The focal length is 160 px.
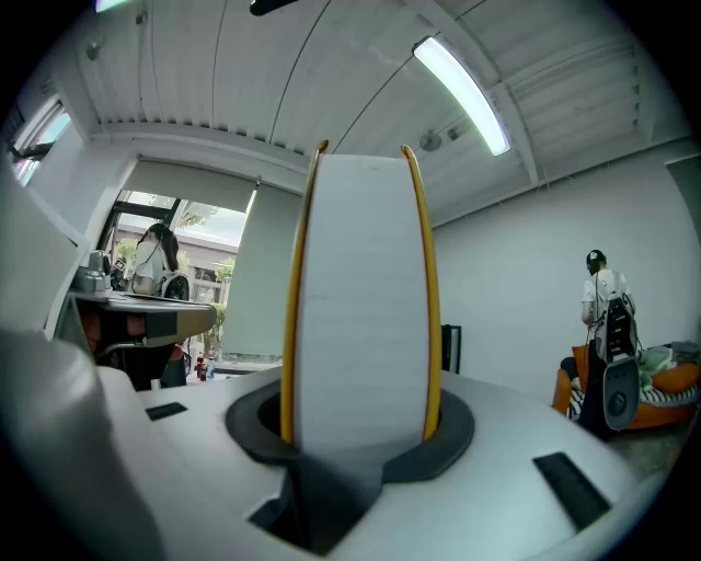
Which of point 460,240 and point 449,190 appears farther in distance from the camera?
point 460,240

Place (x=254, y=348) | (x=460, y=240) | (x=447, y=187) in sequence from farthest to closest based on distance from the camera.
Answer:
1. (x=460, y=240)
2. (x=447, y=187)
3. (x=254, y=348)

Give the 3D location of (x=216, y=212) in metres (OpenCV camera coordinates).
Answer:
(-1.527, -0.766, 1.499)

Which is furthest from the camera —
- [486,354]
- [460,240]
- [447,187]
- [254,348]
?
[460,240]

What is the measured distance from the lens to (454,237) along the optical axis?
94.75 inches

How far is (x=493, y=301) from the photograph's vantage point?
1775mm

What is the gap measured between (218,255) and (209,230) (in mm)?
330

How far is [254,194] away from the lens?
1646 mm

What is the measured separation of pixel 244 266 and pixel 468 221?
3.134 metres

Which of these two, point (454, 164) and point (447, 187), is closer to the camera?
point (454, 164)

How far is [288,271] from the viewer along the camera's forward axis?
1753 millimetres

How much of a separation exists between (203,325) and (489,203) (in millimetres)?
2953

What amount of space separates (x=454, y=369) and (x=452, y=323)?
68.0 cm

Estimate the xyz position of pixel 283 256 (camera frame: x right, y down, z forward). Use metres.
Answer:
(-0.741, -0.245, 1.741)

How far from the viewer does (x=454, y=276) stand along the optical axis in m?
2.331

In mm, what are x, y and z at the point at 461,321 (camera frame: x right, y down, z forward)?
(1641, 627, 2110)

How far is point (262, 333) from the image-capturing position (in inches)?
59.48

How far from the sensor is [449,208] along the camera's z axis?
7.733 feet

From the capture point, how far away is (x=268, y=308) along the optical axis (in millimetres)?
1585

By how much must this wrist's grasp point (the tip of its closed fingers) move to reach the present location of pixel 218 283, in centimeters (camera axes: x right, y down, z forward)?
(-140.3, -0.7, 138.6)

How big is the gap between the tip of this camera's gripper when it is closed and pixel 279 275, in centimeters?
176.0

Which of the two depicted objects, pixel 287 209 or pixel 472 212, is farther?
pixel 472 212

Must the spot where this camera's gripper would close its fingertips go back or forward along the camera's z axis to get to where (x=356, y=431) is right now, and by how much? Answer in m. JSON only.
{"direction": "back", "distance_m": 0.059}

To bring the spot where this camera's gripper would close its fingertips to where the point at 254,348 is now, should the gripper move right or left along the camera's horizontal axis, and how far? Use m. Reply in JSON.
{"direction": "left", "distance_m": 0.949}

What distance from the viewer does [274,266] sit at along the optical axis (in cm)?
167.2

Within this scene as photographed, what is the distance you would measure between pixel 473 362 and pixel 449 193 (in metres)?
2.450

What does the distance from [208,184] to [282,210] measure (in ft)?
3.073
